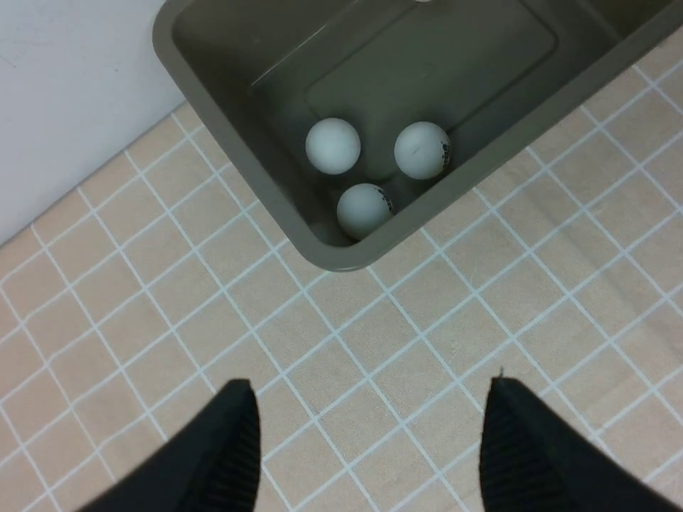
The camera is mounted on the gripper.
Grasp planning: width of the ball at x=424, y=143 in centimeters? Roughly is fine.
4 centimetres

